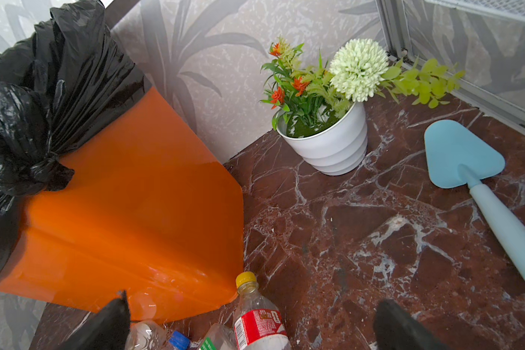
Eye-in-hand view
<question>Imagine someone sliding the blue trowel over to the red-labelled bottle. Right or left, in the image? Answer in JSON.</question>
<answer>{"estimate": "left"}</answer>
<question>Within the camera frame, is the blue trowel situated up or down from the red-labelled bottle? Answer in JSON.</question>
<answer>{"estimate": "up"}</answer>
